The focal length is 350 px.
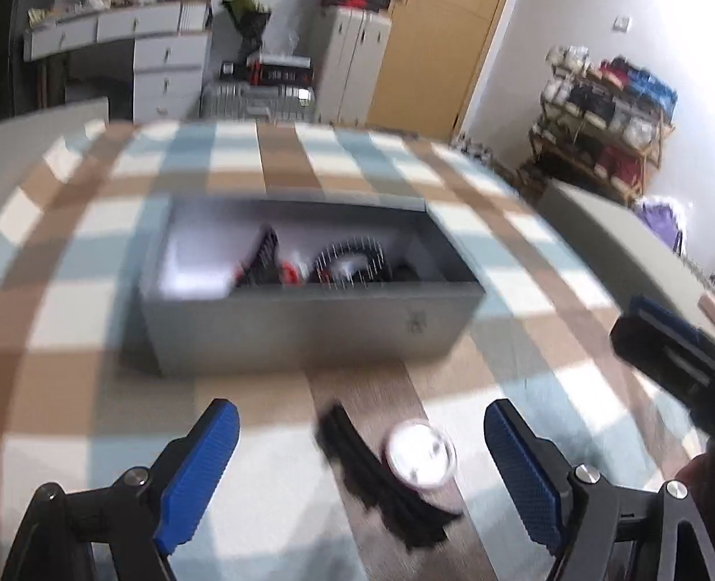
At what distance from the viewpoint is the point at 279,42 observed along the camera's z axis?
53.85 inches

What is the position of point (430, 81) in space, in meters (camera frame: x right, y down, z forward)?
(0.484, -1.413, 2.039)

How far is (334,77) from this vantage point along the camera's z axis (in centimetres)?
142.0

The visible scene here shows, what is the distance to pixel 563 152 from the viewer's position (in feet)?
4.427

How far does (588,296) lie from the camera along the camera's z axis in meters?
0.355

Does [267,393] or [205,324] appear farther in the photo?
[267,393]

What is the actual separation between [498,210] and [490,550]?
431 millimetres

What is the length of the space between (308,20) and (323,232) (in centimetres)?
201.4

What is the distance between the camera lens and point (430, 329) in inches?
7.84

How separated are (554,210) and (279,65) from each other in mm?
1189

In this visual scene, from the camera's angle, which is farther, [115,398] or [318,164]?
[318,164]

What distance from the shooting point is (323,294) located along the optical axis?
6.25 inches

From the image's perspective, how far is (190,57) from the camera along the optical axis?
1177mm

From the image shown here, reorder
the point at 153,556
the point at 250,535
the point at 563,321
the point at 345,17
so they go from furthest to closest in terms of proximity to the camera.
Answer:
the point at 345,17 > the point at 563,321 > the point at 250,535 > the point at 153,556

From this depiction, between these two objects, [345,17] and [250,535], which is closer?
[250,535]

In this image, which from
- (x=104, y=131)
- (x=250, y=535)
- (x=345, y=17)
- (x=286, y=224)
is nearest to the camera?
(x=250, y=535)

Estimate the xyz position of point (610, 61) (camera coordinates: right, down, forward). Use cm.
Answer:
(114.6, -108.0, 103.9)

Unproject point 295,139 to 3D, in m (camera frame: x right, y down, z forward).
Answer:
(-0.093, -0.227, 0.489)

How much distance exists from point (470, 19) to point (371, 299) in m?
2.513

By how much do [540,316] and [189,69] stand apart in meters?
1.656

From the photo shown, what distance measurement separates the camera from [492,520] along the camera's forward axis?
0.488 feet

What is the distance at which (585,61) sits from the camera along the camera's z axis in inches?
44.28

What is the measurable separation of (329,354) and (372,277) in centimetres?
5.6
